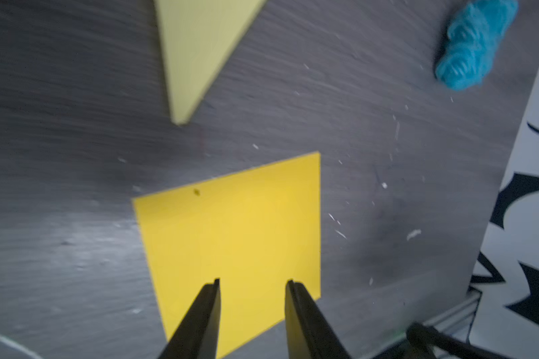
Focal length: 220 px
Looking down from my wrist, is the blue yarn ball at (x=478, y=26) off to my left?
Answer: Nope
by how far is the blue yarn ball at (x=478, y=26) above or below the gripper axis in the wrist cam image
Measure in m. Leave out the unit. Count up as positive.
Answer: +0.107
